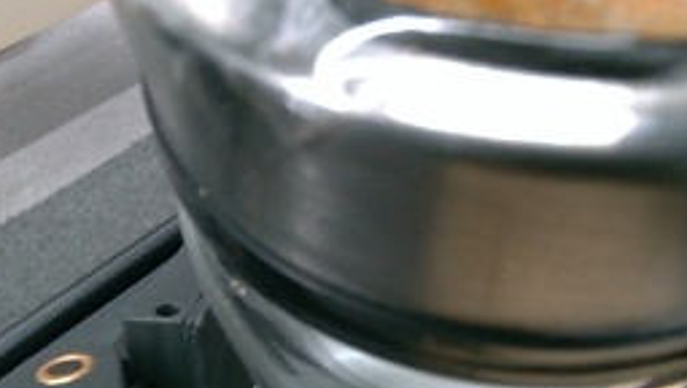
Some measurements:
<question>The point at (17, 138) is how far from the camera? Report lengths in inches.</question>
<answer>Roughly 64.2 in from the viewpoint.</answer>
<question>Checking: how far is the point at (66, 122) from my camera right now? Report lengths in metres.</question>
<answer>1.653 m or so.</answer>
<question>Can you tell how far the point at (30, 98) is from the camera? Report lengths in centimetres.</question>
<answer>I'd say 172.4 cm.</answer>
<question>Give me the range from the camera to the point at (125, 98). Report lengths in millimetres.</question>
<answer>About 1692 mm.</answer>
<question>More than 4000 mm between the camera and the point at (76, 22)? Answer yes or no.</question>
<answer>no</answer>
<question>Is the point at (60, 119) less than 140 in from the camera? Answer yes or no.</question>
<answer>yes</answer>
